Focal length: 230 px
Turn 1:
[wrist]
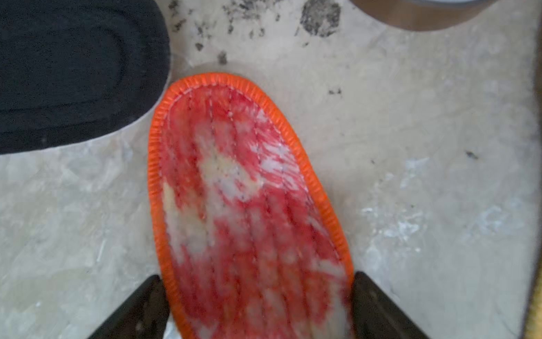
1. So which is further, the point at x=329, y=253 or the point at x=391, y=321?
The point at x=329, y=253
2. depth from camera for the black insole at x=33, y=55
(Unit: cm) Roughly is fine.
Around 9 cm
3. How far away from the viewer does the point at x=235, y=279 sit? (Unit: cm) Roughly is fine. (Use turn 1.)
Around 9 cm
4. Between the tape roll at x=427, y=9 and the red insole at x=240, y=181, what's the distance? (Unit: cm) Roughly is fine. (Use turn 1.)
Around 9 cm
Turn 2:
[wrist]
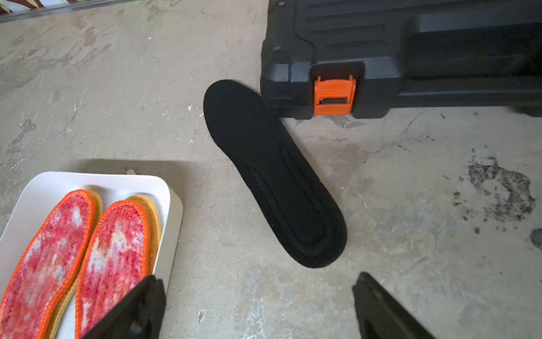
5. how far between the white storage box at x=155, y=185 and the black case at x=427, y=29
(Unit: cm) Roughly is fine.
Around 29 cm
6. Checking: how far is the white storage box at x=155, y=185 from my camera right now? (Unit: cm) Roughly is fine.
Around 24 cm
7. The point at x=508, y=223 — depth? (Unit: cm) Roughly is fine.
Around 22 cm
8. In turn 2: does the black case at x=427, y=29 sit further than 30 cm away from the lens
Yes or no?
No
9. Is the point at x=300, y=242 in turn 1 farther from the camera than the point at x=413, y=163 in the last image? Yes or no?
No
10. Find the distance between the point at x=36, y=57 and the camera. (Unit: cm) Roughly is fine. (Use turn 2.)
Around 38 cm
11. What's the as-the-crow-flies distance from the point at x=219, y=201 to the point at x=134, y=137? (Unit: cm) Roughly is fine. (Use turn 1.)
Around 5 cm
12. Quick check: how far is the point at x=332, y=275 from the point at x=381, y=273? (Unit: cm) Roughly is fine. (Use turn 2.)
Around 4 cm
